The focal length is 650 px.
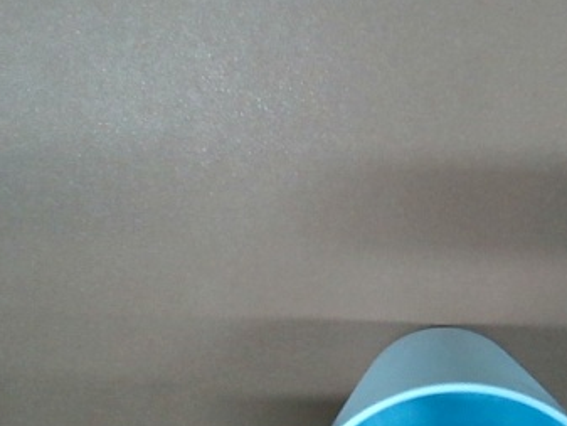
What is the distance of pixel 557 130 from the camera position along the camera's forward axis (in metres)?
0.201

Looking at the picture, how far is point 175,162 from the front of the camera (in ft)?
0.741

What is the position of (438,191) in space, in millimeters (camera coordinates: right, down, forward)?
(50, -7, 210)

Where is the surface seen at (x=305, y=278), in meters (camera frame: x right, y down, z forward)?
(0.008, 0.022, 0.222)

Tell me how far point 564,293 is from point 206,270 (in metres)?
0.121

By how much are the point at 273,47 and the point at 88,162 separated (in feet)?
0.238

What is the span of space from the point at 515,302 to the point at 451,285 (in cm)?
2.2

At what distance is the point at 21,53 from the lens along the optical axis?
0.760 ft

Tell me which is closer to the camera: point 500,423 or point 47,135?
point 500,423

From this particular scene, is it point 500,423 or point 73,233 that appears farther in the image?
point 73,233

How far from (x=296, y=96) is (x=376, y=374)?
3.64 inches

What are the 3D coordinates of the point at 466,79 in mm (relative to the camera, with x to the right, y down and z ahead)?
(58, -42, 205)

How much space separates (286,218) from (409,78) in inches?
2.36

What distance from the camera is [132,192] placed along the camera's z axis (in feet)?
0.755

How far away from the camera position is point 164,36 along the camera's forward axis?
0.222 metres

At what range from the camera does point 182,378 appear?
0.234m

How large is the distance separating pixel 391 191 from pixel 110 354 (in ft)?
0.377

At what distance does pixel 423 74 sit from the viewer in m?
0.207

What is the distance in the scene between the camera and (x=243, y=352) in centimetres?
22.9

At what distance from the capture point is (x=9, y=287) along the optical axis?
0.242 meters
